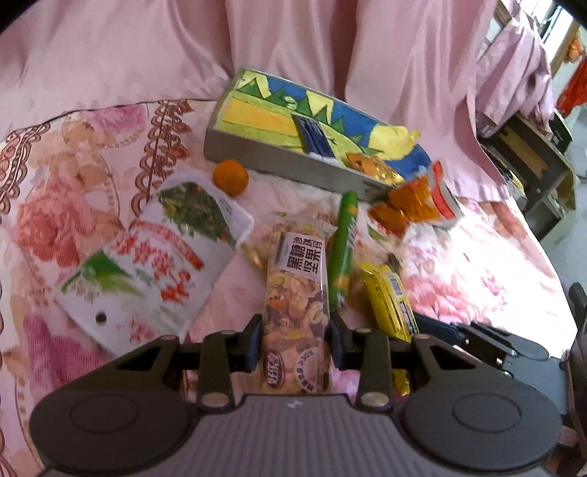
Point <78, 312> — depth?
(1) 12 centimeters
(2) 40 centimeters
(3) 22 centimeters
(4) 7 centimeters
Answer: (1)
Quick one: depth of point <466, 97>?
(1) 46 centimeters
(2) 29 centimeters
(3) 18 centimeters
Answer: (1)
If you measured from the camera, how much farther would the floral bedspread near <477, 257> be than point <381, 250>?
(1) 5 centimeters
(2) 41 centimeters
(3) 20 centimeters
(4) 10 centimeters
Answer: (4)
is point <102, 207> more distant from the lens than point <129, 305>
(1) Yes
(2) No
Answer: (1)
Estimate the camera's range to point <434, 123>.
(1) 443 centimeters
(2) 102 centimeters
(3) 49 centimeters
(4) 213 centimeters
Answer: (3)
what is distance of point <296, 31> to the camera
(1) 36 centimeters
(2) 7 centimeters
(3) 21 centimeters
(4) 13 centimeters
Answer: (1)
